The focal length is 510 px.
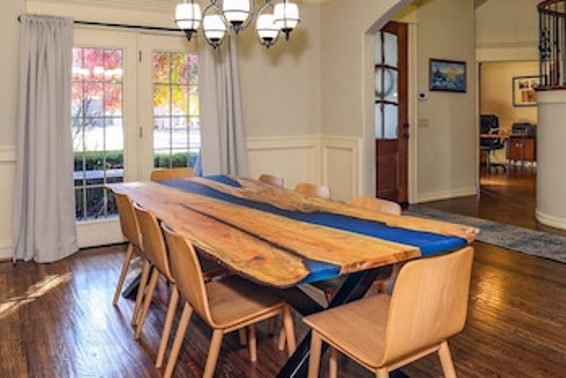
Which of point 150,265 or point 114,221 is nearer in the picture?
point 150,265

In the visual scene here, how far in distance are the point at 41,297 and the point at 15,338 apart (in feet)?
2.16

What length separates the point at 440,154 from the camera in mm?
7126

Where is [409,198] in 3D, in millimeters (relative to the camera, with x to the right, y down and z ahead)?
(1664, 108, 6802)

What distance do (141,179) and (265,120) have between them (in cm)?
151

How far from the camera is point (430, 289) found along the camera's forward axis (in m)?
1.71

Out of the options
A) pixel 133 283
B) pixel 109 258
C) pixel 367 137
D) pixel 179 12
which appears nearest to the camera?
pixel 179 12

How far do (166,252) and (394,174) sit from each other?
471 centimetres

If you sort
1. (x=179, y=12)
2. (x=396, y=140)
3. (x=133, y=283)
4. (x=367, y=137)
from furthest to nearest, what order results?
(x=396, y=140), (x=367, y=137), (x=133, y=283), (x=179, y=12)

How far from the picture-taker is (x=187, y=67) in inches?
200

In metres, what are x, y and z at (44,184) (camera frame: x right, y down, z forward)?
(-2.04, -0.05, 4.38)

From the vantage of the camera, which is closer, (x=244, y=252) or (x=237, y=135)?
(x=244, y=252)

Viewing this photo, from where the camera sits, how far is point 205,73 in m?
5.06

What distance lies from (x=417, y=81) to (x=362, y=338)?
5.45m

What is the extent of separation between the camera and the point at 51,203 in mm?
4427

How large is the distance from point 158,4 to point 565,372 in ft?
14.2

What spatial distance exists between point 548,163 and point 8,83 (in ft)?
17.5

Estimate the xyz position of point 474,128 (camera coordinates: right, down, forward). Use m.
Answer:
(2.79, -0.89, 7.45)

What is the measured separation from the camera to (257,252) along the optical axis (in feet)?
6.35

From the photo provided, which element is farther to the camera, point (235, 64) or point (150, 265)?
point (235, 64)

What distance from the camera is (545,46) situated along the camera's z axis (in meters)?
5.69

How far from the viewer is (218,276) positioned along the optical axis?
2774 millimetres

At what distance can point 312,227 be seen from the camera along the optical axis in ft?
7.41
